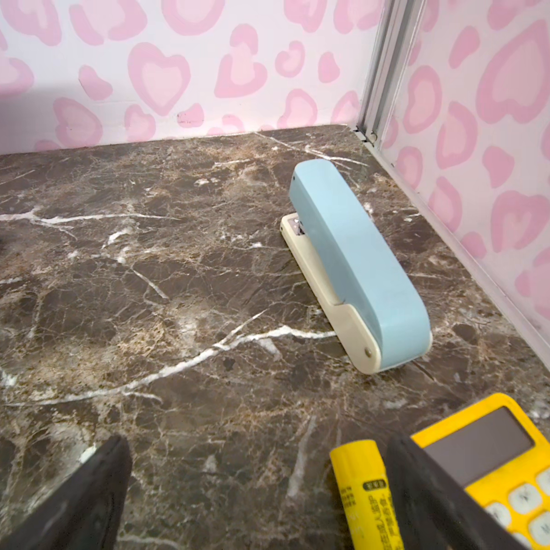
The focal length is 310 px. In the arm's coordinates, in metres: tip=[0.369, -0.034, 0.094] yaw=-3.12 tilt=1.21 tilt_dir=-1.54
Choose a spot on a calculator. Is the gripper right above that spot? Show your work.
Calculator: pixel (508, 466)
Where the gripper would land: (254, 502)
Gap right in the picture ≈ 0.128 m
Gap up in the picture ≈ 0.010 m
Picture right, in the arm's axes = (cos(yaw), sin(yaw)) = (cos(-3.12), sin(-3.12)) = (-1.000, -0.022)
Picture up, in the arm's axes = (-sin(yaw), cos(yaw)) = (0.022, -1.000)
Move = gap right · picture right + gap up · picture up = 0.128 · (-1.000, -0.022) + 0.010 · (0.022, -1.000) = (-0.128, -0.013) m
New position = tip + move = (0.369, -0.034) + (-0.128, -0.013) = (0.241, -0.047) m
Distance to move = √((-0.128)² + (-0.013)²) = 0.129 m
Lined up (within 0.02 m)? 0.129 ≥ 0.02, so no
